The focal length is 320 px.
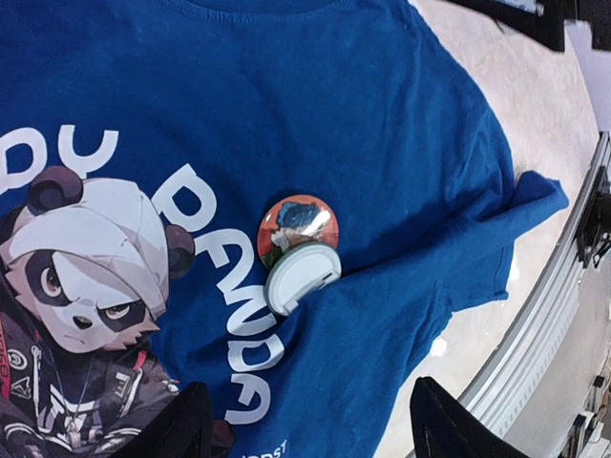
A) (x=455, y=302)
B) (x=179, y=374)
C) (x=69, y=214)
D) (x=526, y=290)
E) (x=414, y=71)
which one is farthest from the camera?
(x=526, y=290)

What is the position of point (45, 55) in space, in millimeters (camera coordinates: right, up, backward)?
(-110, 72, -99)

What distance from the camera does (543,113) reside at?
28.6 cm

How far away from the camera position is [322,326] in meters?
0.157

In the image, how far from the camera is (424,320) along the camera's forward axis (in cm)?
19.4

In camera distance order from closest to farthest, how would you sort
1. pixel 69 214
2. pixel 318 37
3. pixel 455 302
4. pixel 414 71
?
1. pixel 69 214
2. pixel 318 37
3. pixel 414 71
4. pixel 455 302

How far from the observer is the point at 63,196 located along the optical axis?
0.113 metres

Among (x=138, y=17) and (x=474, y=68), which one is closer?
(x=138, y=17)

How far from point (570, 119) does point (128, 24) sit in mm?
485

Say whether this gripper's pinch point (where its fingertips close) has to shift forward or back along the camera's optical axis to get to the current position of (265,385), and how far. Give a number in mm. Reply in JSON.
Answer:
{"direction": "forward", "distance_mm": 52}

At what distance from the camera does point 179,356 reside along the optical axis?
0.137 m

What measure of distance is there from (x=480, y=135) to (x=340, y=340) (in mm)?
174

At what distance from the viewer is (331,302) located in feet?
0.516

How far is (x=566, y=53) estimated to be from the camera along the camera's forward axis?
0.337m

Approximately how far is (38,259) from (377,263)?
0.169 meters

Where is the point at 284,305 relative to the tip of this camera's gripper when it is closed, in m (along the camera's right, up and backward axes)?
(-0.010, 0.015, -0.060)

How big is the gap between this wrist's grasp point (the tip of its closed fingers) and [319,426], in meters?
0.104

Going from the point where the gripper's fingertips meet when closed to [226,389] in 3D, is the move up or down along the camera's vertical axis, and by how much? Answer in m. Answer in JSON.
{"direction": "down", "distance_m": 0.026}

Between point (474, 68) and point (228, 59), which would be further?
point (474, 68)

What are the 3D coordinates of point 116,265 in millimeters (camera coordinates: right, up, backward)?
(-78, -17, -123)

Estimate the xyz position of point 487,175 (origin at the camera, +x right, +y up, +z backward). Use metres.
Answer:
(0.138, 0.038, -0.224)

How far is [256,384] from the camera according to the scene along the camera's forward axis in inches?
5.70

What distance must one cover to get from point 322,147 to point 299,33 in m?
0.062

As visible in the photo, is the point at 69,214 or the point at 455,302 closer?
the point at 69,214

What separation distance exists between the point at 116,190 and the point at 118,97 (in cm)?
4.0

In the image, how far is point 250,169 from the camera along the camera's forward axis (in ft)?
0.491

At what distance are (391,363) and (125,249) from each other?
160mm
